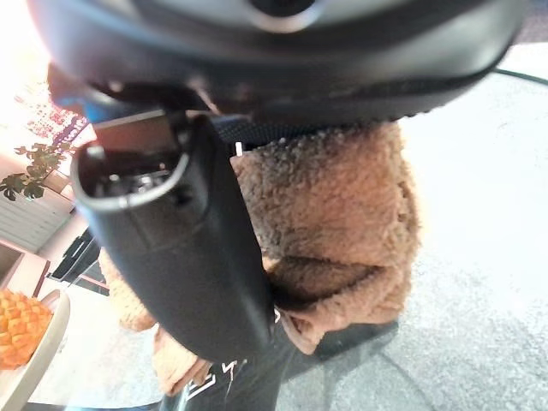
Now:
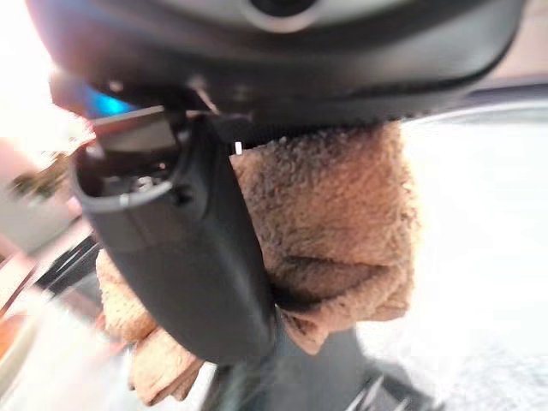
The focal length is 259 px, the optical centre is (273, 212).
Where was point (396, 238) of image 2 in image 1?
moved
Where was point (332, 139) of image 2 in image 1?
moved
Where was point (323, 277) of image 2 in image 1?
moved
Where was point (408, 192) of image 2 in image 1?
moved
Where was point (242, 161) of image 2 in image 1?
moved
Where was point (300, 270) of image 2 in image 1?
moved
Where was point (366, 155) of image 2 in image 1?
moved
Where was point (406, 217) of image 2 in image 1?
moved
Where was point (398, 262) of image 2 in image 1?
moved
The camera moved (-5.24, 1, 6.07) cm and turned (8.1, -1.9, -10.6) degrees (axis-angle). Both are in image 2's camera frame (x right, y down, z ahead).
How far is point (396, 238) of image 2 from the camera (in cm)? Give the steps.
In image 1: it moved, so can't triangulate
Depth by eye ≈ 7.7 cm
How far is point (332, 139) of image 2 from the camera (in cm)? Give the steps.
In image 1: it moved, so can't triangulate
Depth by eye ≈ 7.4 cm
